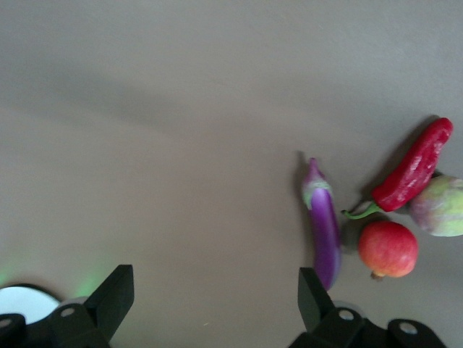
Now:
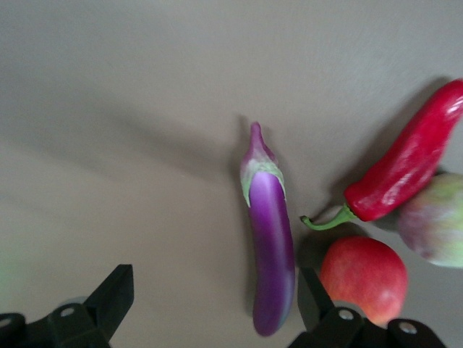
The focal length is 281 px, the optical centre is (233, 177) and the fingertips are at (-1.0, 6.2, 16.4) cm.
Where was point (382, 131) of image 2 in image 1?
[393, 152]
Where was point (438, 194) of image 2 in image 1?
[433, 192]
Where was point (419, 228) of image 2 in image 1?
[423, 214]
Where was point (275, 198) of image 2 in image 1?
[327, 203]
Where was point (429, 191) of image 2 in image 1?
[428, 190]
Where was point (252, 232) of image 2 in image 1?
[311, 224]
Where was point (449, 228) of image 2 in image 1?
[441, 213]
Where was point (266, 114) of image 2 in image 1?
[316, 149]
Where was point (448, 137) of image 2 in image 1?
[438, 155]
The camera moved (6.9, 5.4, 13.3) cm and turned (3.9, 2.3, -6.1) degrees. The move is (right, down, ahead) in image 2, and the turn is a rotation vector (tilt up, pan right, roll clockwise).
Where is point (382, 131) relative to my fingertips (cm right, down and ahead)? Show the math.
Same point in image 1: (393, 152)
Lens distortion: small
With the camera's turn undone = (393, 152) rotated by (-3.9, -2.3, 6.1) degrees = (379, 188)
Parallax in y = 188 − 131 = 57 px
Pixels from centre = 188 − 177 = 11 px
Depth = (focal length × move down − pixels from centre × move ahead) / parallax = (281 × 5.4 − 11 × 13.3) / 57 = (1517.4 − 146.3) / 57 = 1371.1 / 57 = 24.1 cm
Right of the camera = (x − centre x) × depth / focal length = (382 − 233) × 24.1 / 281 = 12.8 cm
Down from the camera = (y − centre y) × depth / focal length = (131 − 177) × 24.1 / 281 = -3.9 cm
From the fingertips = (right, down, depth) − fingertips = (12.8, -3.9, 24.1) − (-1.0, 6.2, 16.4) = (13.8, -10.1, 7.7) cm
If I closed now, would that point be between the fingertips? no
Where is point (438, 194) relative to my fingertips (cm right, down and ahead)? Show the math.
Same point in image 1: (433, 192)
Lens distortion: small
With the camera's turn undone = (433, 192) rotated by (-3.9, -2.3, 6.1) degrees = (414, 231)
Parallax in y = 231 − 194 = 37 px
Pixels from centre = 231 − 177 = 54 px
Depth = (focal length × move down − pixels from centre × move ahead) / parallax = (281 × 5.4 − 54 × 13.3) / 37 = (1517.4 − 718.2) / 37 = 799.2 / 37 = 21.6 cm
Right of the camera ≈ 15.9 cm
Down from the camera ≈ 1.4 cm
From the fingertips = (right, down, depth) − fingertips = (15.9, 1.4, 21.6) − (-1.0, 6.2, 16.4) = (16.9, -4.8, 5.2) cm
If I closed now, would that point be between the fingertips? no
